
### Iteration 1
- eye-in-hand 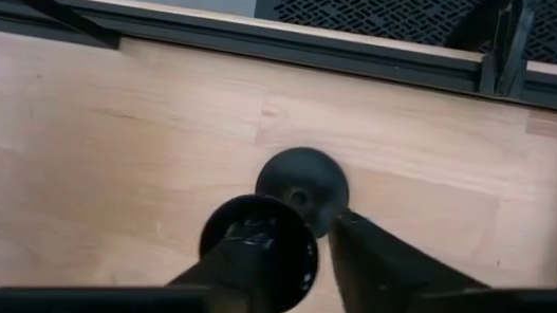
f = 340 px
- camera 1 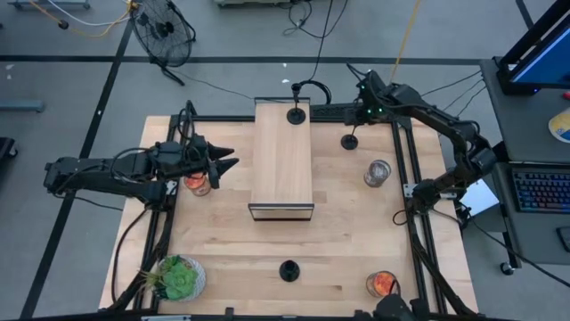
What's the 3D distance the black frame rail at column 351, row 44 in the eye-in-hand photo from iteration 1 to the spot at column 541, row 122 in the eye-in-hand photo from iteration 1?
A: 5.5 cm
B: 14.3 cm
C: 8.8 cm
B

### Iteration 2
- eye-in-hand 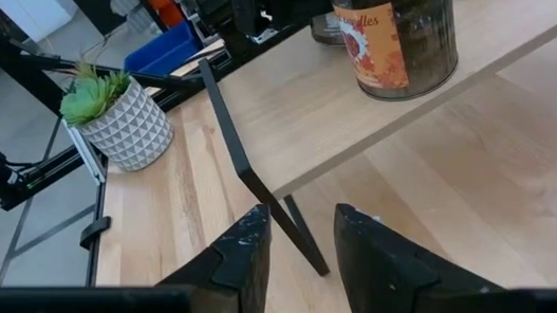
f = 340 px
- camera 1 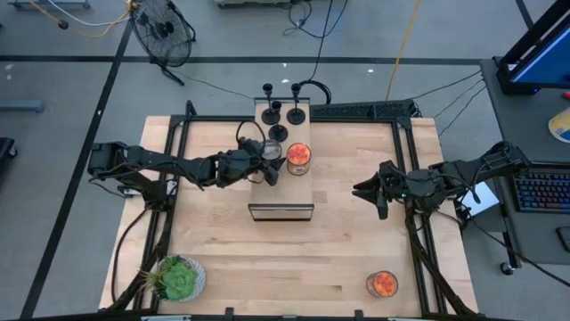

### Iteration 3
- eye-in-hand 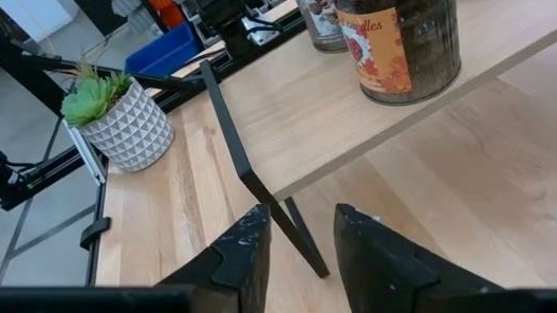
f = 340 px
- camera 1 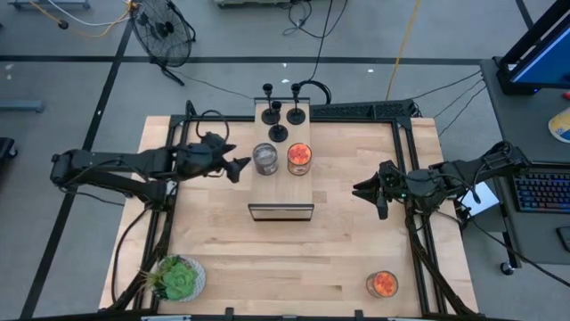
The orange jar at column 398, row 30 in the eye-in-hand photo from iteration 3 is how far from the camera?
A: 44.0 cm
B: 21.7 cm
B
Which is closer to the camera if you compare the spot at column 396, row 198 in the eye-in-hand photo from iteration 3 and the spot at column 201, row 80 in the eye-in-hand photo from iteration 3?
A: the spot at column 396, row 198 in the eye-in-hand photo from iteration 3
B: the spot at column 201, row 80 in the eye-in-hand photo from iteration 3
A
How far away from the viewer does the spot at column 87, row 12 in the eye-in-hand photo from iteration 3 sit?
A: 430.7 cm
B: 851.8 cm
A
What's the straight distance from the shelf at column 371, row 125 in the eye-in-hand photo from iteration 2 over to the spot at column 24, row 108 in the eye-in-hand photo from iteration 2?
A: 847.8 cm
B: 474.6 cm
B
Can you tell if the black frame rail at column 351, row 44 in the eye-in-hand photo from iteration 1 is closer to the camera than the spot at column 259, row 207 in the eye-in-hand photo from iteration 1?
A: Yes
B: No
B
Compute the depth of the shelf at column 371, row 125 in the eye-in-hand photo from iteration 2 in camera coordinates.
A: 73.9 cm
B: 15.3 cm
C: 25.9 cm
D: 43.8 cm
C
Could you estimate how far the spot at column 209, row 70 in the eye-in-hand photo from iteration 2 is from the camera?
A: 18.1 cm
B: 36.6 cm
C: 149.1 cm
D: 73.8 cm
B
